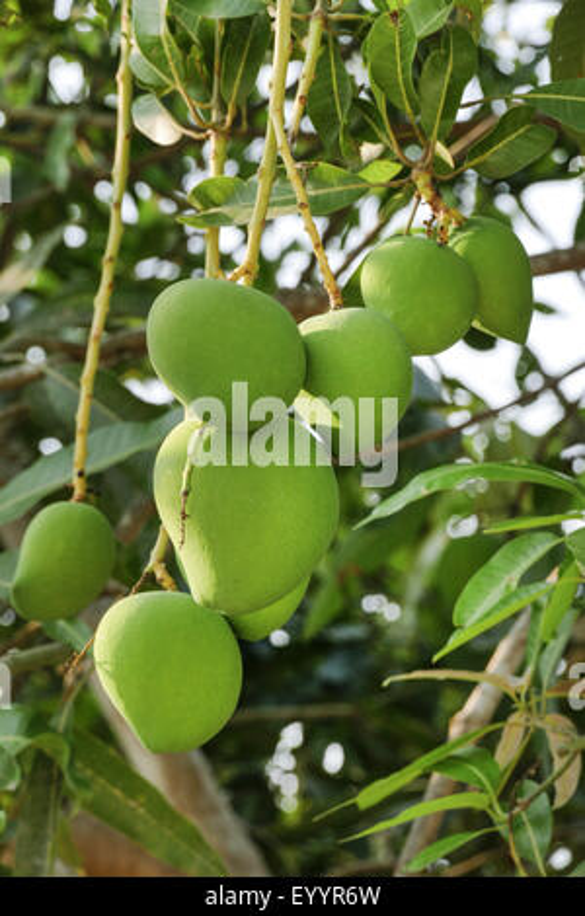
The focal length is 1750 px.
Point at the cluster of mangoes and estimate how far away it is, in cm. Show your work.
Pixel: (248, 499)
Opposite edges: (100, 679), (470, 219)
Span in the image = sqrt((470 - 100)**2 + (679 - 219)**2) = 590 px
Physical span ~ 27.6 cm
Depth = focal length * physical span / span in the image = 1750 * 27.6 / 590 = 81.9 cm
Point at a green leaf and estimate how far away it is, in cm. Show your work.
Pixel: (281, 197)
Opposite edges: (180, 217), (369, 186)
Span in the image = sqrt((369 - 180)**2 + (217 - 186)**2) = 192 px
Physical span ~ 10.1 cm
Depth = focal length * physical span / span in the image = 1750 * 10.1 / 192 = 92.1 cm
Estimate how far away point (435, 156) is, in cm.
97.7
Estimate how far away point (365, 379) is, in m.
0.80
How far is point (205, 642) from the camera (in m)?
0.83
